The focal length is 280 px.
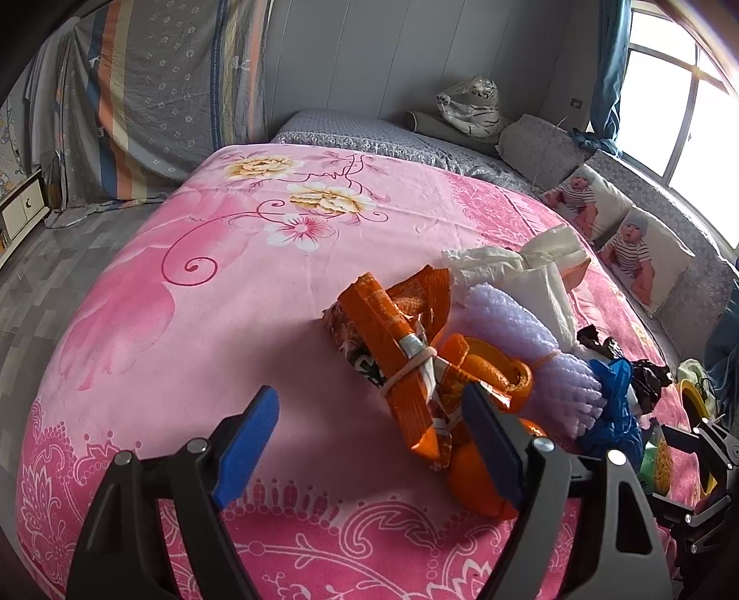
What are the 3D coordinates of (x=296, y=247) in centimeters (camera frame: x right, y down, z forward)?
(-6.3, -5.7, 23.2)

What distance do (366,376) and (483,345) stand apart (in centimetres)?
7.8

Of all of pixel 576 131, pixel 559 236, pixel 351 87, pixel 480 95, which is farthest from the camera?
pixel 351 87

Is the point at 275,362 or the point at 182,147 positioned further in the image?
the point at 182,147

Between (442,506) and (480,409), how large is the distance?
6.7 cm

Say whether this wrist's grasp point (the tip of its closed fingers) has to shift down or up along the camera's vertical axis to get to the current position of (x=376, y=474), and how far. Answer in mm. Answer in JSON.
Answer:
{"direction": "down", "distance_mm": 45}

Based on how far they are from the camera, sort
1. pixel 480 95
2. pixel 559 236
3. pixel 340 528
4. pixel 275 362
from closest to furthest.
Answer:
pixel 340 528 < pixel 275 362 < pixel 559 236 < pixel 480 95

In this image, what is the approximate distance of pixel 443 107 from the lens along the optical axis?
154.2 centimetres

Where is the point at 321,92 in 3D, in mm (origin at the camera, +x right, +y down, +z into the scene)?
(-352, -1587, 1559)

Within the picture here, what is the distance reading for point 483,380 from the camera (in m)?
0.143

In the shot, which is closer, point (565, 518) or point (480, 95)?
point (565, 518)

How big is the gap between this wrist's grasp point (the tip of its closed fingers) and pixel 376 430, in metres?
0.029

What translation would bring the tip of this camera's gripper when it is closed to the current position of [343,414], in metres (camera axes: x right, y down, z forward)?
(-0.014, 0.019, 0.014)

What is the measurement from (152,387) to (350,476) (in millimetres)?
121

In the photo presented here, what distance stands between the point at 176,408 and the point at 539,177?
1969 mm

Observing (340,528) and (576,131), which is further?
(576,131)

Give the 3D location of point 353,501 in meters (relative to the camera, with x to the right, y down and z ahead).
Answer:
(-0.008, 0.088, 0.112)

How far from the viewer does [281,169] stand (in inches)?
13.76

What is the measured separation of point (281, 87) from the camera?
1471mm

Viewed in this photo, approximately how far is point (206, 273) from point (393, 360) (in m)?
0.158

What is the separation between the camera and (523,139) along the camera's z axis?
152.3cm

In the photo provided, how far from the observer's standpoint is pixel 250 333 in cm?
16.7

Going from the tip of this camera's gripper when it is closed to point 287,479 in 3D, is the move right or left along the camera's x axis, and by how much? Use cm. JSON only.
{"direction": "left", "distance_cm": 3.9}

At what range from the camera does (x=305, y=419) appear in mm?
137

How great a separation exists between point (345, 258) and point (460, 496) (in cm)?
19.3

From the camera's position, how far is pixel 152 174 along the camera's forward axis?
4.068 feet

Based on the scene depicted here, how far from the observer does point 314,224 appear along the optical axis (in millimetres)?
260
